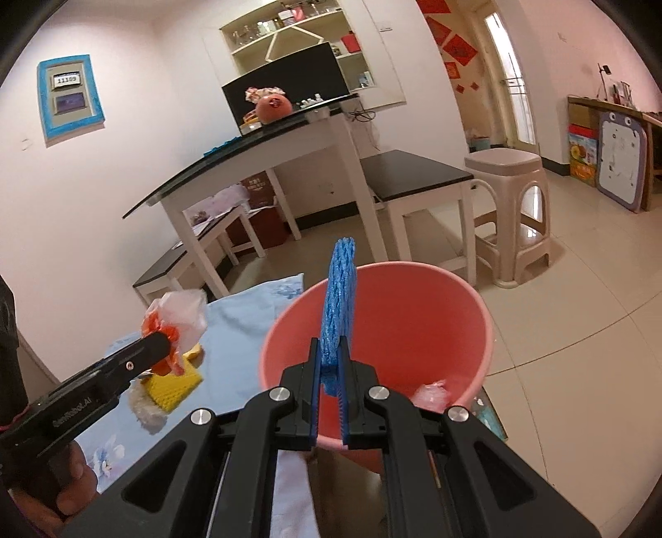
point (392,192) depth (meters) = 0.72
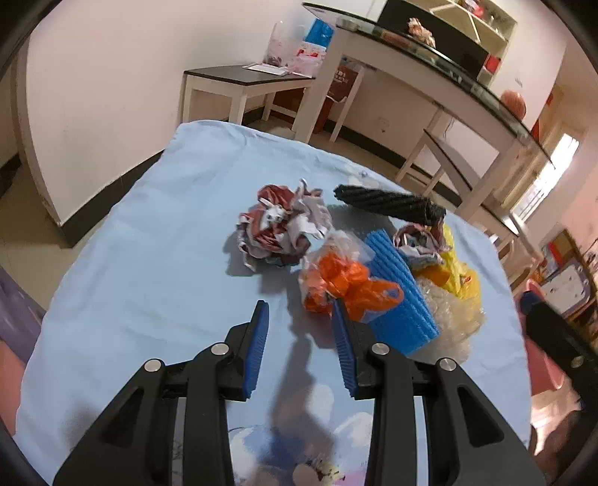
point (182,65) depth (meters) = 0.60
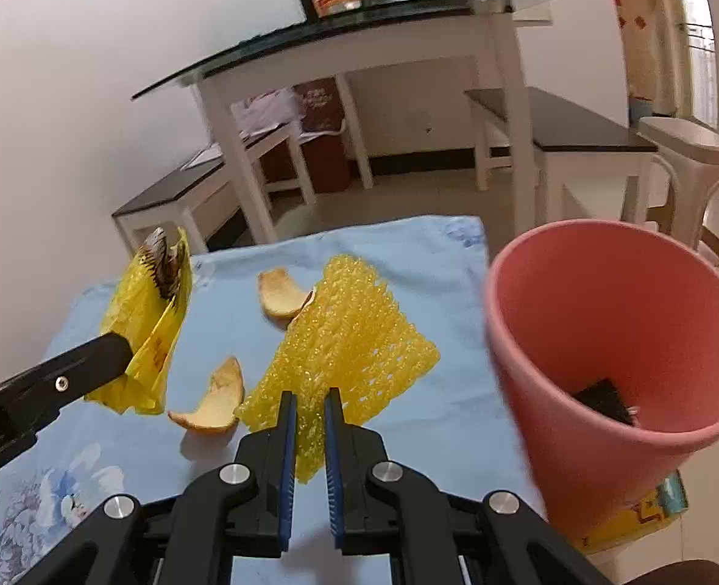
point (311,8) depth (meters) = 1.23
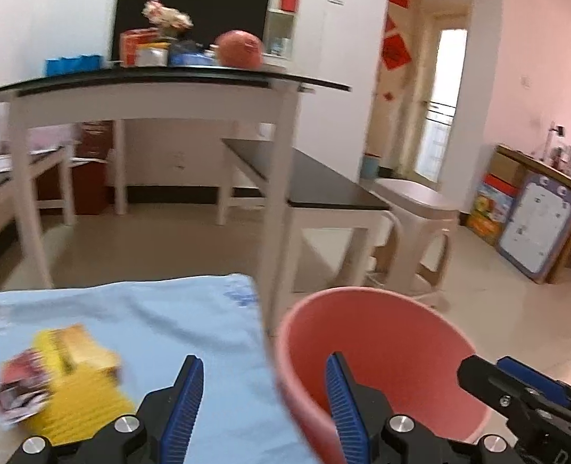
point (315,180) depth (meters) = 1.03
